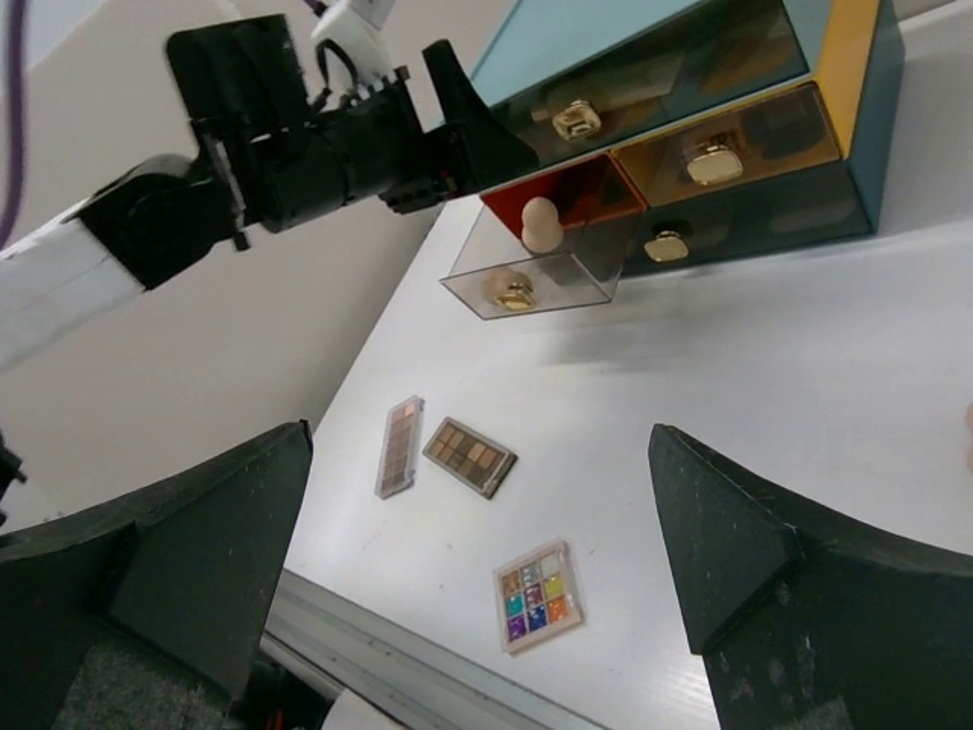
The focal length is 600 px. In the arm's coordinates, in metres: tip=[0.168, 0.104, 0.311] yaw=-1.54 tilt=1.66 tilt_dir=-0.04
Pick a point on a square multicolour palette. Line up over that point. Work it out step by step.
Square multicolour palette: at (538, 604)
Spot straight below the gripper: (848, 721)
Gap right in the image ≈ -0.189 m
Gap up in the image ≈ 0.113 m
Image right, in the arm's axes = (cos(yaw), sin(yaw)) = (cos(-1.54), sin(-1.54)) = (0.031, -1.000)
Image up, in the arm's axes = (-sin(yaw), cos(yaw)) = (1.000, 0.031)
Move = gap right × image right + gap up × image up = -0.189 × (0.031, -1.000) + 0.113 × (1.000, 0.031) = (0.107, 0.193) m
Target = tip + move = (0.168, 0.104) + (0.107, 0.193) = (0.275, 0.297) m
Distance to move = √(0.107² + 0.193²) = 0.221 m
Lined up to begin with (within 0.02 m)? 0.221 ≥ 0.02, so no
